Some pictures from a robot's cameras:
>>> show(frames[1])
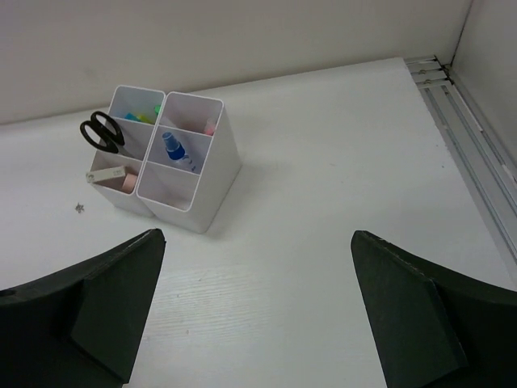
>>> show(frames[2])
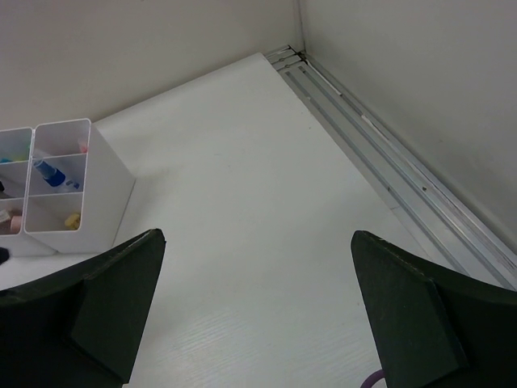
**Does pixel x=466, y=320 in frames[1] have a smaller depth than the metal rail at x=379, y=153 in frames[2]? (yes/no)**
Yes

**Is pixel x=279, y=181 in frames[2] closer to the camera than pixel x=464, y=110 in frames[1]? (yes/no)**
Yes

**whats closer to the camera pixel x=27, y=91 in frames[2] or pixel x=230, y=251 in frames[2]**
pixel x=230, y=251 in frames[2]

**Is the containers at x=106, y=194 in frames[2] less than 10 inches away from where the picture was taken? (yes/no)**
No

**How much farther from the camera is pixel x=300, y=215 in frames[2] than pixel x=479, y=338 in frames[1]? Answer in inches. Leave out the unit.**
14.6

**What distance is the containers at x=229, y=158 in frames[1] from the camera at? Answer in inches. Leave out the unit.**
18.8

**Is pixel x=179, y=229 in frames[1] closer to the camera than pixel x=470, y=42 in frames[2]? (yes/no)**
No

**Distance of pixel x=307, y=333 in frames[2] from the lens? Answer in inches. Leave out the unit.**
13.6

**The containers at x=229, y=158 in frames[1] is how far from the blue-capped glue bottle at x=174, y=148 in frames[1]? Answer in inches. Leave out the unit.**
3.5

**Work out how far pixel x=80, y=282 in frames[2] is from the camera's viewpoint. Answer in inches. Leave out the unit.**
3.3

